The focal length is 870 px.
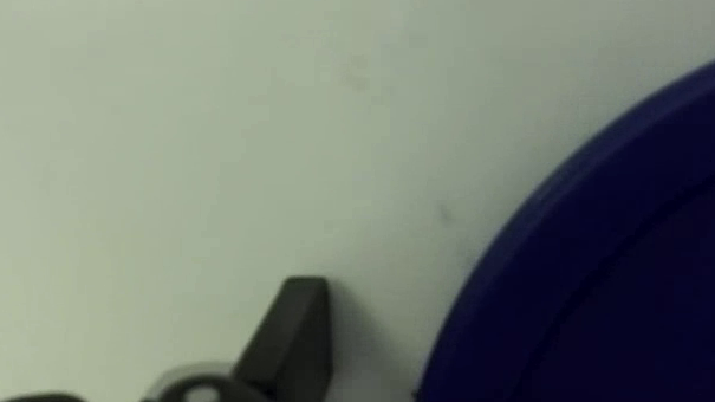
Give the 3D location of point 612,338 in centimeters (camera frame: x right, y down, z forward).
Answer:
(4.5, 2.4, 15.0)

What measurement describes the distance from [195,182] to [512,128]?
5.7 centimetres

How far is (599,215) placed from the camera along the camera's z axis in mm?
142

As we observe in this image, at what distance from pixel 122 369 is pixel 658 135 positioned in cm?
10.6

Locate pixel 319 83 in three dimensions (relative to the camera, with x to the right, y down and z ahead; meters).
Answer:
(-0.006, -0.020, 0.151)

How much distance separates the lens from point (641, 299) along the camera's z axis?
0.15 meters

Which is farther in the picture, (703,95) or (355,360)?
(355,360)

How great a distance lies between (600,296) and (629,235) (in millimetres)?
12

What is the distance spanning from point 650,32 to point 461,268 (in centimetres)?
5.1

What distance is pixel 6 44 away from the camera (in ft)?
0.52

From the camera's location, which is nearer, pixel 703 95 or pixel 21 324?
pixel 703 95

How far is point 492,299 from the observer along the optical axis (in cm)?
14.8

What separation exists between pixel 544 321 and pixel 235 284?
0.06 metres

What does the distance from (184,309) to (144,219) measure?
0.02 metres

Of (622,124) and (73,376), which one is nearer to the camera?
(622,124)

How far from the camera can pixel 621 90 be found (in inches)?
5.66

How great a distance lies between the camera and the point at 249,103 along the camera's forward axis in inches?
6.06

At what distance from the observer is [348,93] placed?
15.1cm

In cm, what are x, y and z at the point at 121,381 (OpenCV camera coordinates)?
(-4.5, 3.4, 16.6)

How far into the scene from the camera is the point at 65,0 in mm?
157

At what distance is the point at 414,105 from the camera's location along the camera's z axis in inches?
5.88
